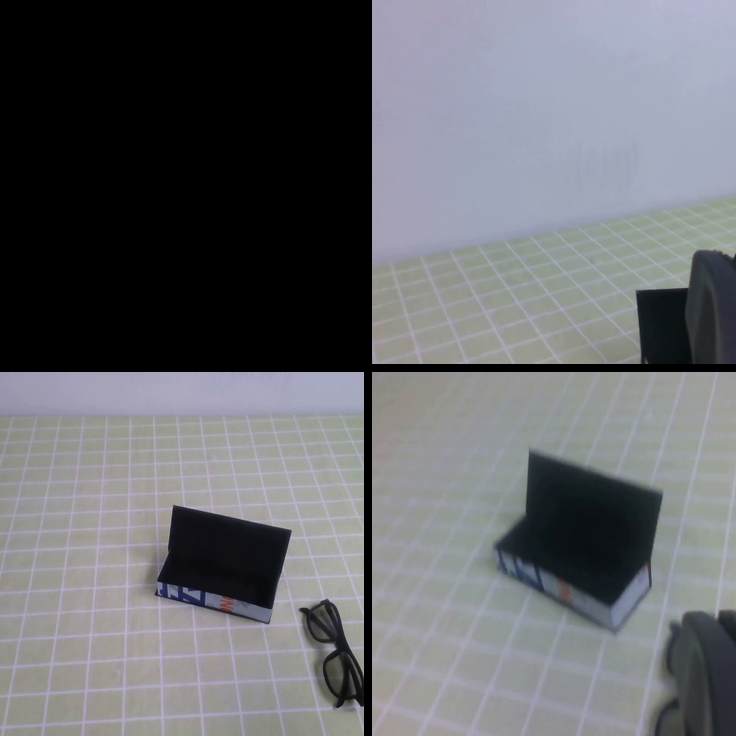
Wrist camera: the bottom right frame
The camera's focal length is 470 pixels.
Question: How much distance separates the camera from the spot at (635,507)?
Answer: 44.9 centimetres.

Question: What's the as-the-crow-flies distance from the spot at (727,673) to the spot at (635,507)?
Answer: 37.3 centimetres.

Question: depth of the spot at (522,474)
Answer: 65.1 centimetres.

Question: is the spot at (544,424) closer than 100 centimetres to the camera
Answer: Yes.

Question: closest to cam between the spot at (730,446) and the spot at (569,476)?
Answer: The spot at (569,476).

Question: How much farther into the scene does the spot at (477,563) lie than the spot at (727,673)?
Answer: 47.7 centimetres.

